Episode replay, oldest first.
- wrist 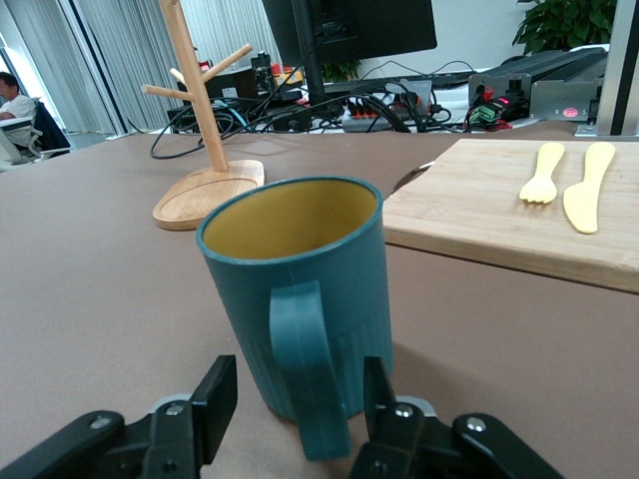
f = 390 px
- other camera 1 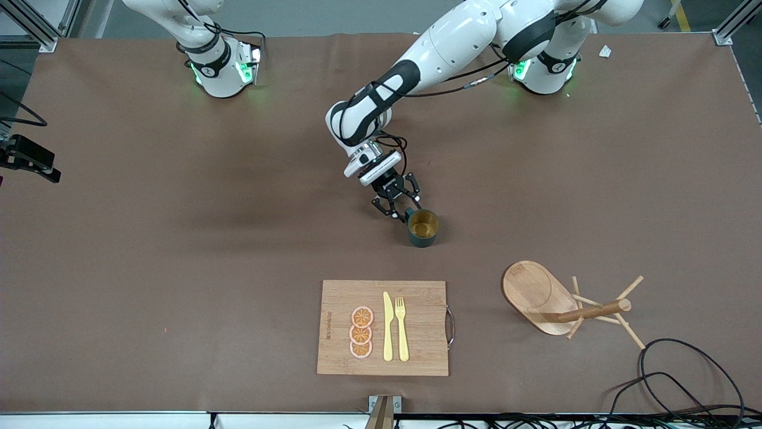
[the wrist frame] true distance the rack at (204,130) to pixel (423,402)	18.8 inches
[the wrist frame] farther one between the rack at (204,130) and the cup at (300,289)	the rack
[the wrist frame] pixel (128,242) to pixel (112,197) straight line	8.4 inches
